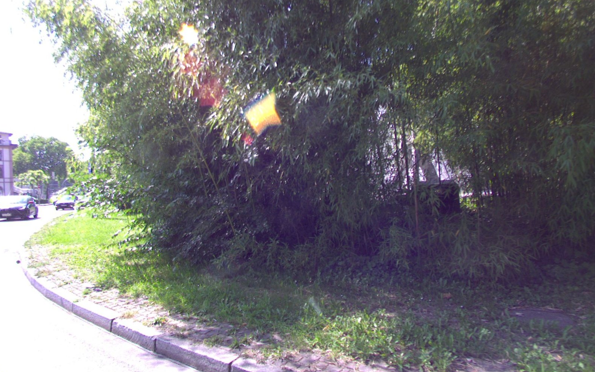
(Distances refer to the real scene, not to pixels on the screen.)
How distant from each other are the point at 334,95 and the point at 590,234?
353 centimetres

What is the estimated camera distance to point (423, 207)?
469 cm

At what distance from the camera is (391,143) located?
4.65 meters

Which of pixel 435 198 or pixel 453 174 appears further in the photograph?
pixel 453 174

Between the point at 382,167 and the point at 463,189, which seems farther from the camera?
the point at 382,167

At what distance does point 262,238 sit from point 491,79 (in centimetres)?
392

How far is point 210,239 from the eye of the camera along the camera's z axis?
6.33 metres

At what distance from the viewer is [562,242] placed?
4.90 metres

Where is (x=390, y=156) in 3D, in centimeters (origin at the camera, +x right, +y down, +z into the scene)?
(114, -35, 462)

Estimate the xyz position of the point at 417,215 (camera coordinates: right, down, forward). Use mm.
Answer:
(1674, 390, 5265)

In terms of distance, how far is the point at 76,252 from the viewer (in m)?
8.14

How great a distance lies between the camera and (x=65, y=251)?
317 inches

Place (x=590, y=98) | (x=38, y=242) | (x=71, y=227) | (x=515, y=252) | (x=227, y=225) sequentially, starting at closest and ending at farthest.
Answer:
(x=515, y=252) → (x=590, y=98) → (x=227, y=225) → (x=38, y=242) → (x=71, y=227)

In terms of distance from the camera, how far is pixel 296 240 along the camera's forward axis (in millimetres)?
6500

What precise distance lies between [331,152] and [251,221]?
198 cm

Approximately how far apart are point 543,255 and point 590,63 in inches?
89.1

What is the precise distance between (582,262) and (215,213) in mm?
5179

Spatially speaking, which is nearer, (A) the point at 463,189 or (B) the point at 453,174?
(A) the point at 463,189

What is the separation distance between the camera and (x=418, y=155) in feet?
14.4

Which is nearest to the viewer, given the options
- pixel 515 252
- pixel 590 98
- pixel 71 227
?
pixel 515 252

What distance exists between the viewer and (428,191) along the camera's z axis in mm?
4951

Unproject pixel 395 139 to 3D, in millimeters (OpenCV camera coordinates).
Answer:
(1337, -615, 5150)

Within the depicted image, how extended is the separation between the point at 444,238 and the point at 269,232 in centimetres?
243
